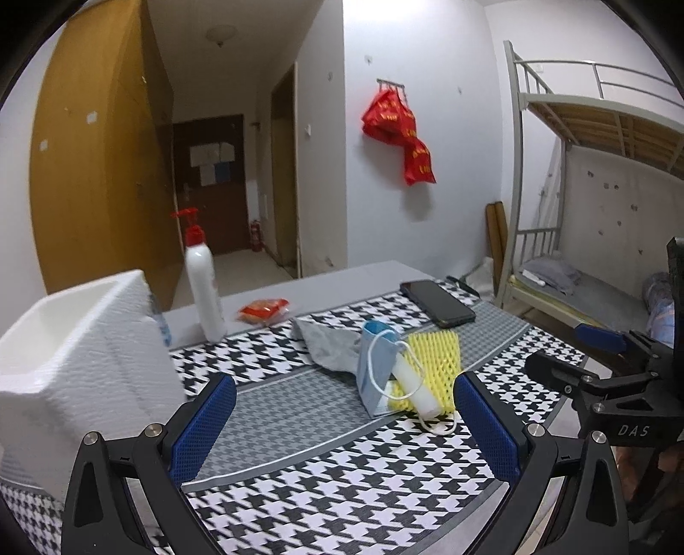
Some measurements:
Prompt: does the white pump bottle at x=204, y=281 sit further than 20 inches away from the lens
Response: no

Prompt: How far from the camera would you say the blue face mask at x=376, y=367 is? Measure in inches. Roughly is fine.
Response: 9 inches

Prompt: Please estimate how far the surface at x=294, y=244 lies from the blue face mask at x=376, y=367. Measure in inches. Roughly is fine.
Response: 109 inches

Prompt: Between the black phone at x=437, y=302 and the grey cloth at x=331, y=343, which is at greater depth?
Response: the black phone

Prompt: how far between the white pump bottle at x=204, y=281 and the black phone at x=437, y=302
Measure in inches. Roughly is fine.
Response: 15 inches

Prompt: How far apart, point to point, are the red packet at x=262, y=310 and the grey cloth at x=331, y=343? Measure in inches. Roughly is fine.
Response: 5 inches

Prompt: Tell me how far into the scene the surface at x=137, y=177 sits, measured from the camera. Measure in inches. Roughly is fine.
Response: 52 inches

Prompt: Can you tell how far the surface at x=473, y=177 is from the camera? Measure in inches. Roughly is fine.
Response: 69 inches

